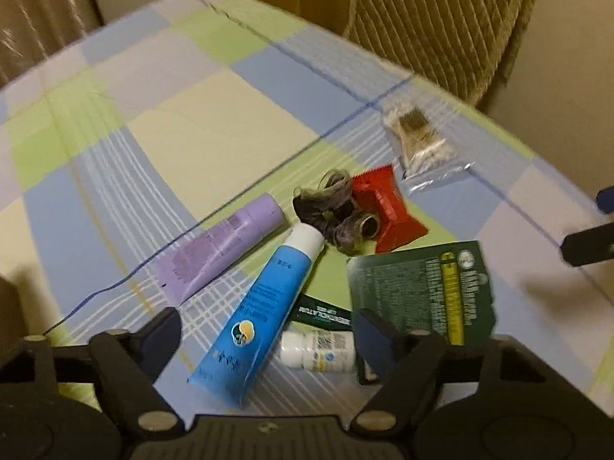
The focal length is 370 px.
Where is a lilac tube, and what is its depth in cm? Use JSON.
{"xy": [220, 249], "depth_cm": 27.5}
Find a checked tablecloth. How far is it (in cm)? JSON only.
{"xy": [185, 124], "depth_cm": 37.9}
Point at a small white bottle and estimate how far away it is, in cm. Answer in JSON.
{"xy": [318, 349], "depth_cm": 22.0}
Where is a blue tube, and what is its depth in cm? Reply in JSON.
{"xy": [260, 314], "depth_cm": 24.2}
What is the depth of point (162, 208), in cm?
32.2
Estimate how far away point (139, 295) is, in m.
0.276
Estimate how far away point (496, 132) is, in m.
0.347
